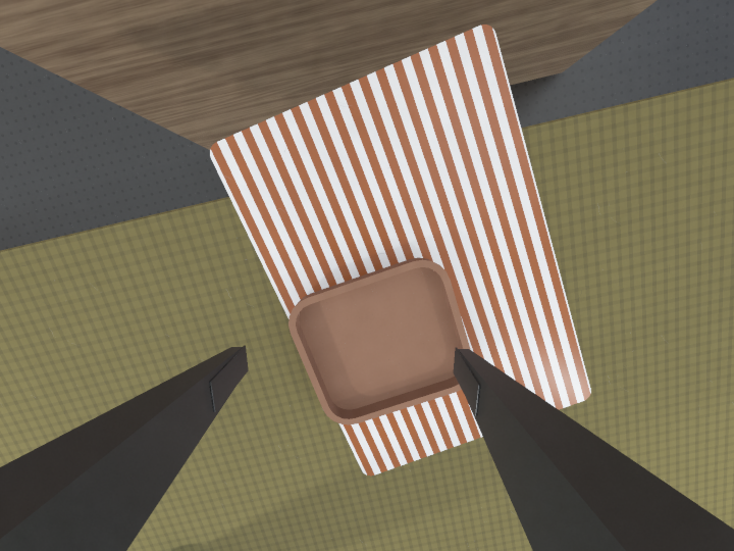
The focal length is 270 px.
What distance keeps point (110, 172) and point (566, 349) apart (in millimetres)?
1544

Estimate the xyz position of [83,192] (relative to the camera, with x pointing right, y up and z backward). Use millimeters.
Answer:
(-1150, 337, -1076)

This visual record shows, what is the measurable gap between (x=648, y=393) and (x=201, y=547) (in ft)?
1.787

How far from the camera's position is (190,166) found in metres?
1.065

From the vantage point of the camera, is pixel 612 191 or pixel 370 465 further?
pixel 370 465

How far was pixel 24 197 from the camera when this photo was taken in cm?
107.6

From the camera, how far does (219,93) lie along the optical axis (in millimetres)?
664

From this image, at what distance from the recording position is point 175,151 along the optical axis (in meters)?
1.054

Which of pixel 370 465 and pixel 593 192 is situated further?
pixel 370 465

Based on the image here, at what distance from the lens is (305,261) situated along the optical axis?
0.835 ft

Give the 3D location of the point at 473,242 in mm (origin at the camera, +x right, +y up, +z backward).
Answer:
(102, 32, -254)

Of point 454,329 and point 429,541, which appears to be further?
point 429,541

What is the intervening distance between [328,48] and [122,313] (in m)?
0.655

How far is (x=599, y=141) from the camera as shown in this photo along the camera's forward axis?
241 millimetres

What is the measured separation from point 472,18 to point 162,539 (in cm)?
105.8

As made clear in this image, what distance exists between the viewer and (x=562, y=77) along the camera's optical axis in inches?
40.48

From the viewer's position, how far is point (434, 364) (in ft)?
0.898

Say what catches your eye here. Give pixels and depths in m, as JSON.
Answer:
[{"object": "tray", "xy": [380, 341], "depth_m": 0.268}]
